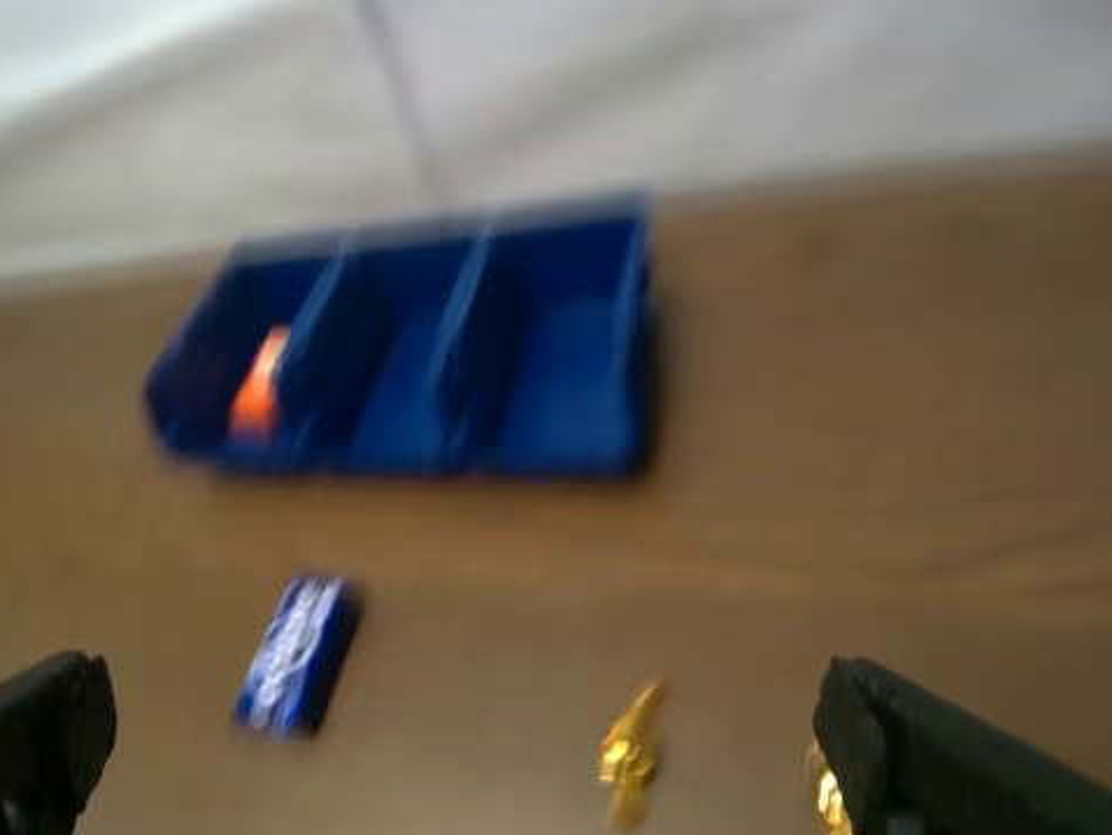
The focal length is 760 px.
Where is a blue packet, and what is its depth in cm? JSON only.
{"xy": [315, 624], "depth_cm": 36.9}
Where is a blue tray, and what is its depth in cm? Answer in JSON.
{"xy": [468, 364], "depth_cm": 40.8}
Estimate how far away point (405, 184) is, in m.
0.609
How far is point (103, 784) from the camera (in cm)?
37.4
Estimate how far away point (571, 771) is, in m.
0.316
